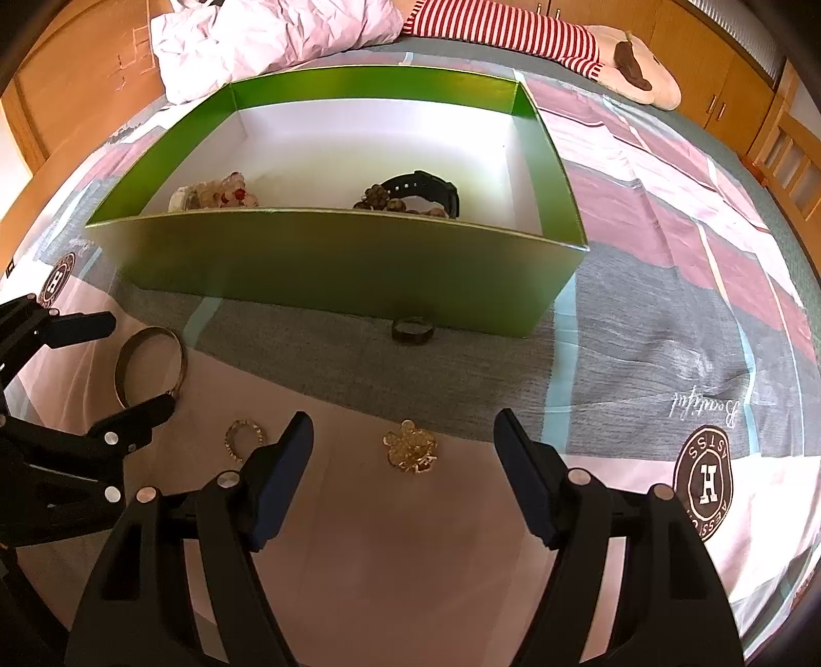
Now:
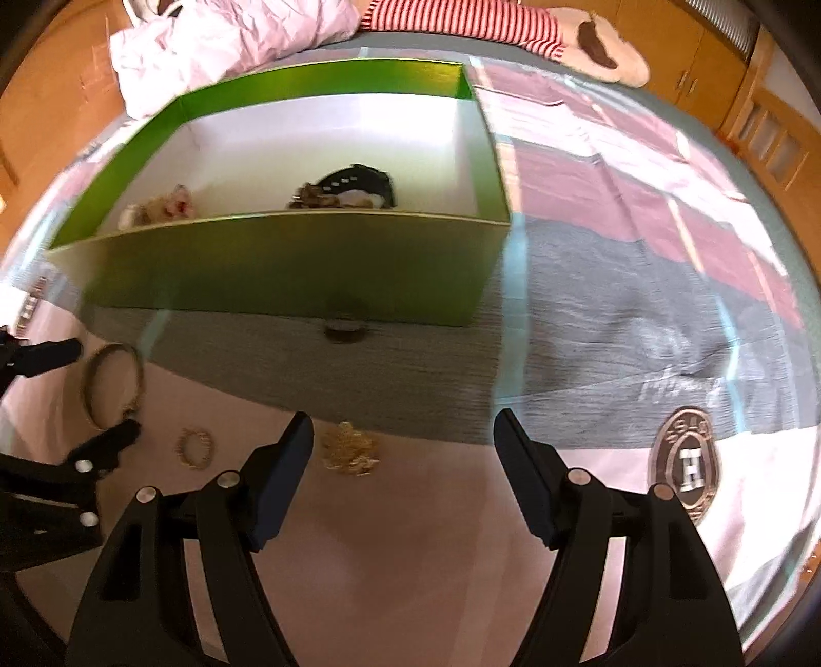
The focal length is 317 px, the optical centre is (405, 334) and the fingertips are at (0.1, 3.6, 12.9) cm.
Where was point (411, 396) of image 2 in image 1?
[472, 400]
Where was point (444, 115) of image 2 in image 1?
[498, 130]
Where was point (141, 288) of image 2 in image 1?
[188, 272]
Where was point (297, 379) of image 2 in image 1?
[358, 378]
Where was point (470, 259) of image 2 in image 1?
[540, 276]
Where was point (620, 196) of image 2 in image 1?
[656, 222]
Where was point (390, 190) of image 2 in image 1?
[457, 200]
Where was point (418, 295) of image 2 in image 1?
[490, 305]
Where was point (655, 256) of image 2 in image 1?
[686, 283]
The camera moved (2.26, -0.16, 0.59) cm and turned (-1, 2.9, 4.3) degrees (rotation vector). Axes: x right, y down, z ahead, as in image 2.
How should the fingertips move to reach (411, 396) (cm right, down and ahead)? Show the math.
Same point in image 1: (472, 400)
Lens distortion: small
Corrected for the turn = (472, 400) rotated by (1, -2.9, -4.3) degrees = (460, 389)
Disparity in x = 460 - 411 = 49 px
Pixels from centre = 460 - 405 = 55 px
Depth = (focal length × move right - pixels from centre × move ahead) / disparity = (317 × 2.26 - 55 × 0.59) / 49 = (716.42 - 32.45) / 49 = 683.97 / 49 = 14.0 cm
Right of the camera = (x - centre x) × depth / focal length = (411 - 405) × 14.0 / 317 = 0.3 cm
Down from the camera = (y - centre y) × depth / focal length = (396 - 334) × 14.0 / 317 = 2.7 cm
Offset = (right, down, depth) - fingertips = (0.3, 2.7, 14.0) - (0.1, 3.6, 12.9) = (0.2, -0.9, 1.1) cm
Between the fingers? maybe
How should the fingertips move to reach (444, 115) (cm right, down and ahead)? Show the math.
Same point in image 1: (498, 130)
Lens distortion: too large to triangulate
Estimated depth ≈ 22.1 cm
Right of the camera ≈ 3.3 cm
Down from the camera ≈ -18.6 cm
Offset = (right, down, depth) - fingertips = (3.3, -18.6, 22.1) - (0.1, 3.6, 12.9) = (3.2, -22.2, 9.2) cm
Between the fingers? no
